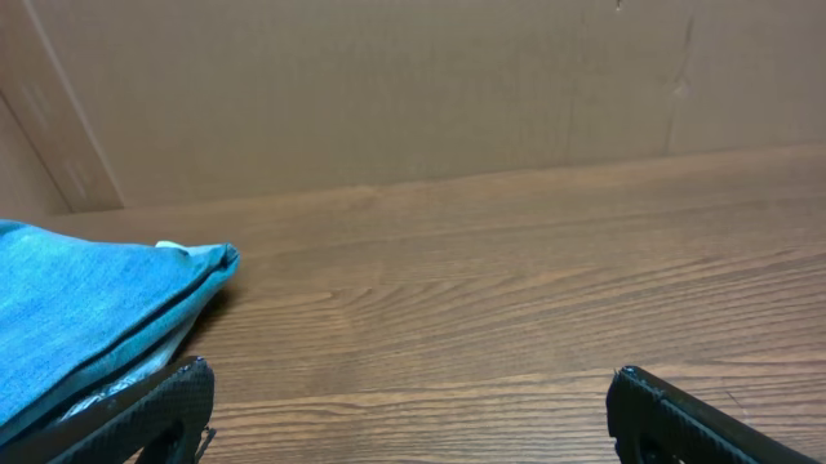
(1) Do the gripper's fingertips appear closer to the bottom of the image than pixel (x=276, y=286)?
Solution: Yes.
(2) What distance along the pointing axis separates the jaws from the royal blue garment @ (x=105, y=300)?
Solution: 7.8 inches or so.
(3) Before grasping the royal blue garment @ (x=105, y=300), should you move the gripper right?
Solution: No
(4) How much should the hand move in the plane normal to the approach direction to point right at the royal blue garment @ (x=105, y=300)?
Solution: It's 9.6 inches to the left and 4.7 inches down.
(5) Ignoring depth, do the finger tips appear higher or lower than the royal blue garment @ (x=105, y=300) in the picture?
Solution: The finger tips are lower in the picture.
